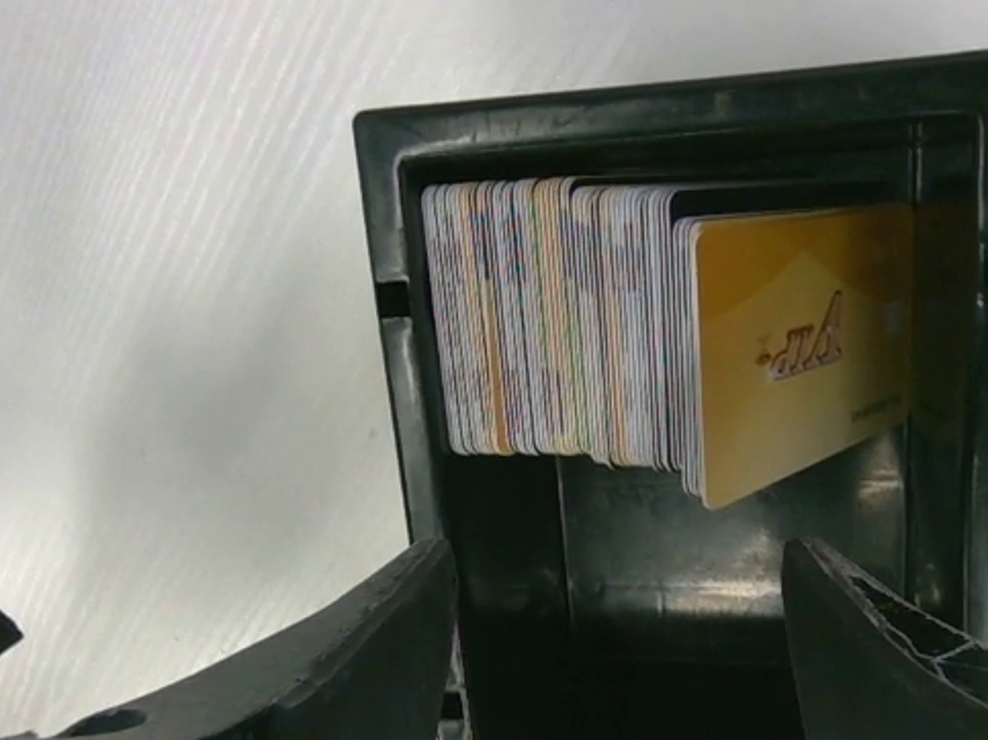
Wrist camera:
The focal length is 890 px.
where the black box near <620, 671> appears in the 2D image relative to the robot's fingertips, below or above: below
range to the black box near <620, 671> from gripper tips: 123 mm
